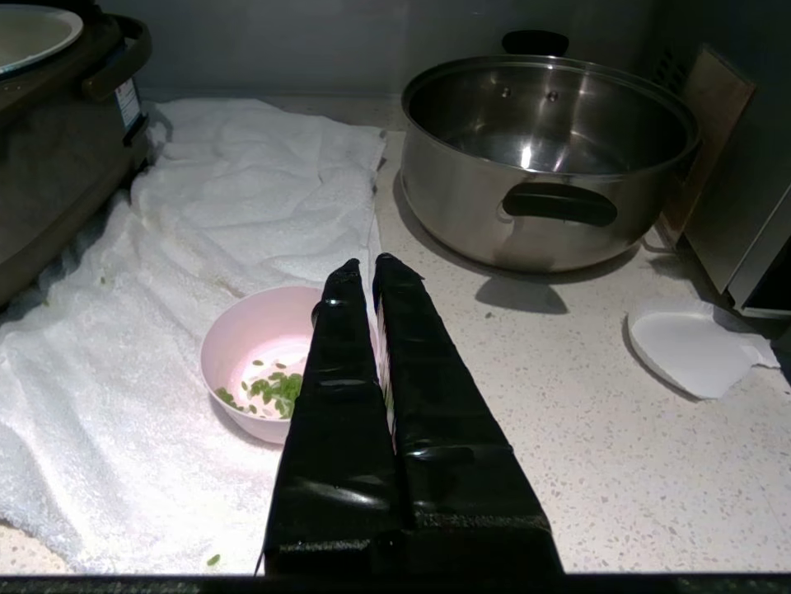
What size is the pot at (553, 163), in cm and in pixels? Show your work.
Real size ≈ 22.3 cm
Endpoints: (403, 160), (686, 167)
Size in the image = sqrt((686 - 403)^2 + (167 - 160)^2) = 283 px
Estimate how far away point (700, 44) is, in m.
0.47
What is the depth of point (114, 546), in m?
0.30
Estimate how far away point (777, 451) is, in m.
0.34
